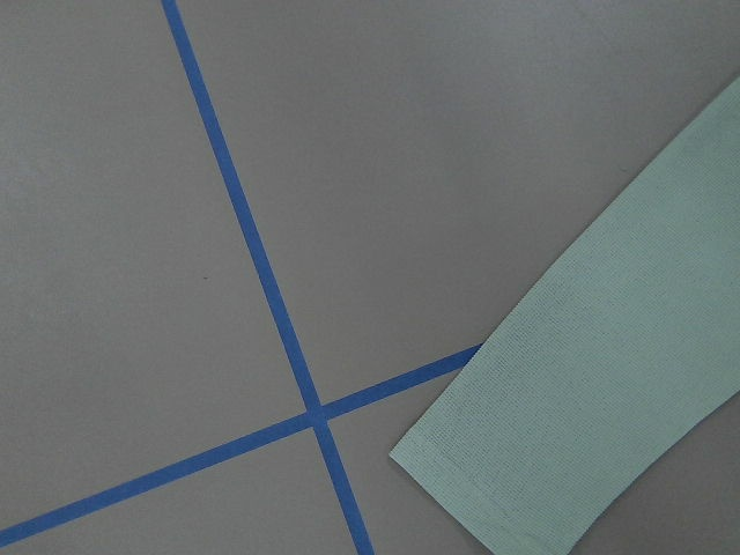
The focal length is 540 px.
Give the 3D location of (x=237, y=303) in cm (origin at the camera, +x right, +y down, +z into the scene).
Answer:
(-8.9, 1.5, 35.9)

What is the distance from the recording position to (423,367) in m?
0.353

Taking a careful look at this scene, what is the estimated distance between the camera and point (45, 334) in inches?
14.05

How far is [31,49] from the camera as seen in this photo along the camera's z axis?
0.386 m

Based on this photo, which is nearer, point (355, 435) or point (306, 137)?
point (355, 435)

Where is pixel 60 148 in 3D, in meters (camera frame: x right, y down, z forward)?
(-0.217, -0.092, 0.375)

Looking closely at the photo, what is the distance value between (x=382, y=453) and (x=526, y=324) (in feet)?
0.415

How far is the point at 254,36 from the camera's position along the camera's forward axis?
1.269 feet

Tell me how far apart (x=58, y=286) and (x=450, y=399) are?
10.70 inches

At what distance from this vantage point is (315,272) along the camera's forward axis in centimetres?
36.2

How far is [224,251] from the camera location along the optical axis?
0.364 metres

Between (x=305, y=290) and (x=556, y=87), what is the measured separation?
0.227 m

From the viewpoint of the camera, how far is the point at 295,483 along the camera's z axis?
0.343 meters

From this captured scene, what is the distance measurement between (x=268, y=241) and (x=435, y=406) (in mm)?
156

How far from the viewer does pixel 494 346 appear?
0.352m

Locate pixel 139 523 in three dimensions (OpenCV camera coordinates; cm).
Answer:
(-14.7, 15.4, 34.0)

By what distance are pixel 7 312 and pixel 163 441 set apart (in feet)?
0.451

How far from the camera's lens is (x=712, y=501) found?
33.8cm

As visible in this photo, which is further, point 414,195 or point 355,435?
point 414,195

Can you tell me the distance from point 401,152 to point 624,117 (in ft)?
0.520
